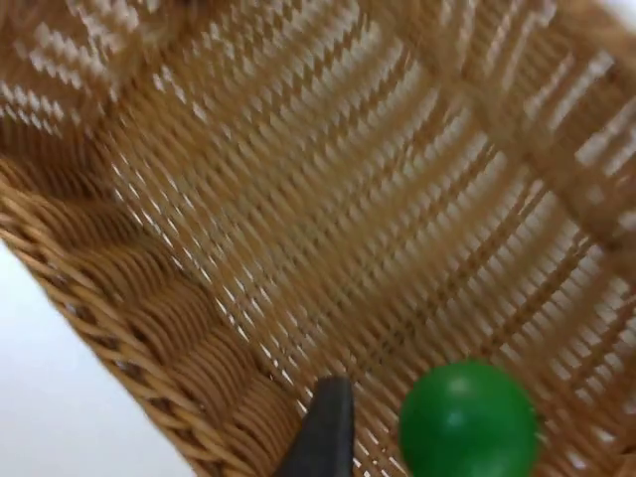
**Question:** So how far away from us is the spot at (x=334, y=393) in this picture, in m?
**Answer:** 0.109 m

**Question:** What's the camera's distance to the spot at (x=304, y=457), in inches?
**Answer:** 3.4 in

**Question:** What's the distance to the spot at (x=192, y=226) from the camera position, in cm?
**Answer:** 26.4 cm

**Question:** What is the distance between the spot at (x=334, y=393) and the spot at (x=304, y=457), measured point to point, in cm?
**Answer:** 2.3 cm

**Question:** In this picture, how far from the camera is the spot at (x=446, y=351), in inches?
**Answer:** 9.7 in

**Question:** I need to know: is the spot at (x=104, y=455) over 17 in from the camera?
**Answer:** No

